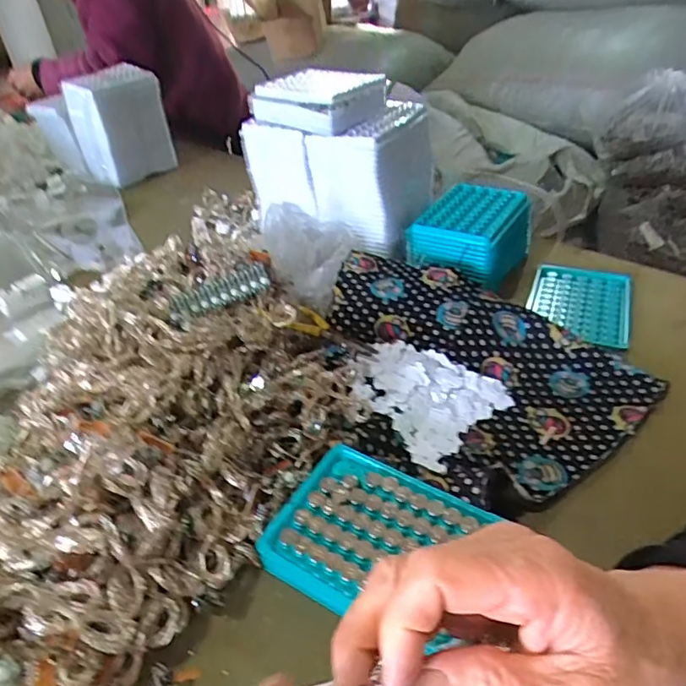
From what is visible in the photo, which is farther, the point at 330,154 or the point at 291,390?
the point at 330,154

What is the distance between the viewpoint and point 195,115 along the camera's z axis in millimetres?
1284

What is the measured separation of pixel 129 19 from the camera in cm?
106.8

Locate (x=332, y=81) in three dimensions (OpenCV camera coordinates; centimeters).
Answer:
(-1.2, -29.1, 59.7)

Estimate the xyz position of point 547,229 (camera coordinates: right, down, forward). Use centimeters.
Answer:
(61.5, -34.1, 161.1)

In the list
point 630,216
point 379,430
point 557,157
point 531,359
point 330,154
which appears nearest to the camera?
point 379,430

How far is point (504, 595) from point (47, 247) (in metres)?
0.75

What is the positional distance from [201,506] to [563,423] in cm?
27.9

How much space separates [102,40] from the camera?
3.656 feet

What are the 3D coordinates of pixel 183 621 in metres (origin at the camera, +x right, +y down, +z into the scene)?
(-0.096, 0.168, 0.324)

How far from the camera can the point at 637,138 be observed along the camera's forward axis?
1455 millimetres

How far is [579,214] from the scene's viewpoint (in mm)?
1672

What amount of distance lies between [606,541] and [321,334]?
0.922 feet

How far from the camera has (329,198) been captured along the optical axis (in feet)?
1.96

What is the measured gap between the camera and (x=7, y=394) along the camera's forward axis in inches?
19.86

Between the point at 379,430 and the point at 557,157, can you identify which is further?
the point at 557,157

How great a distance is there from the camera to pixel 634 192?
4.977 feet

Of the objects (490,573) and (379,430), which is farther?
(379,430)

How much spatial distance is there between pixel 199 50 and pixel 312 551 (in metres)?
1.26

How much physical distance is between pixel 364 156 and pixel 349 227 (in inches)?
3.23

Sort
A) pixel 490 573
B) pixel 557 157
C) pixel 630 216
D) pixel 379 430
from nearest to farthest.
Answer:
pixel 490 573 → pixel 379 430 → pixel 630 216 → pixel 557 157

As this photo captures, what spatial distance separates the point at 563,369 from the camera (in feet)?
1.54

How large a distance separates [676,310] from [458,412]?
28.2cm
